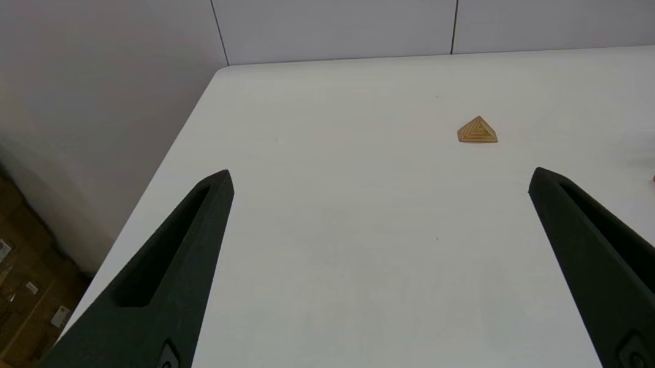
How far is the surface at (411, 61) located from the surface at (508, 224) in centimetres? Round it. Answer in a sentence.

Between the surface at (411, 61) and the surface at (508, 224), the distance is 40 cm.

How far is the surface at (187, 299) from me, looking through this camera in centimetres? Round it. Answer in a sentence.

Measured from the camera, the surface at (187, 299) is 8 cm away.

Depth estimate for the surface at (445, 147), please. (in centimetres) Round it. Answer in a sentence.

Along the camera's viewing axis, the surface at (445, 147) is 48 cm out.

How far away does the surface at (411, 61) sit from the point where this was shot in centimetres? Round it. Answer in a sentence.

The depth of the surface at (411, 61) is 68 cm.

